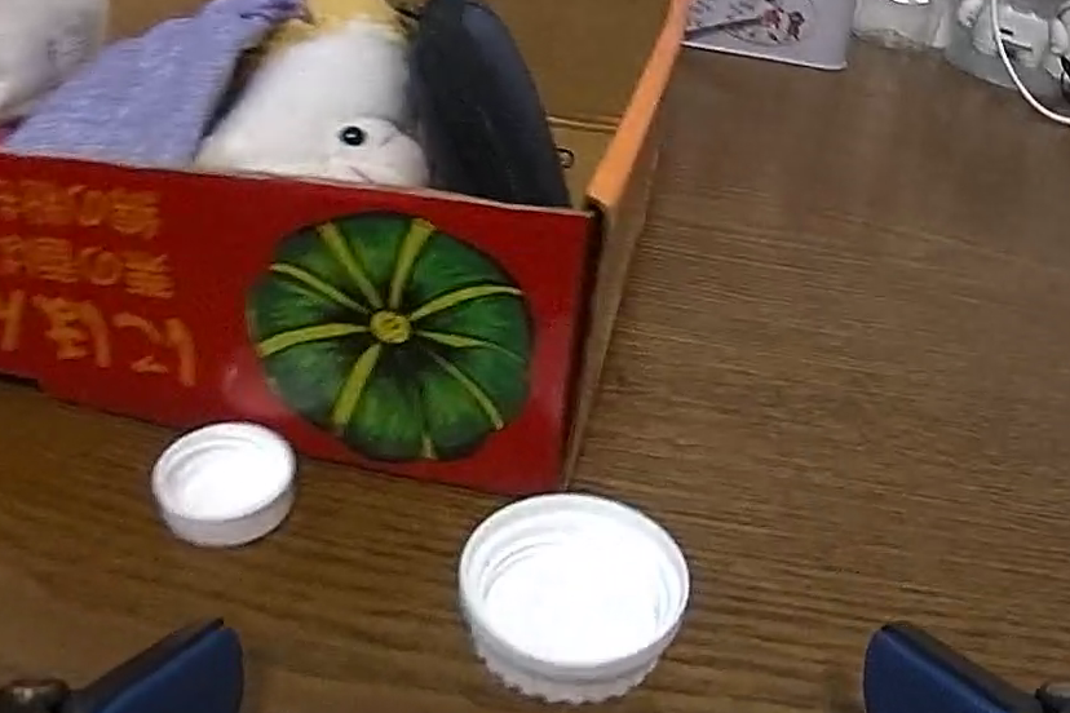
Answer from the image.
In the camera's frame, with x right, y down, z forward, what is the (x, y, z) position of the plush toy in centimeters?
(-6.2, -7.8, 24.1)
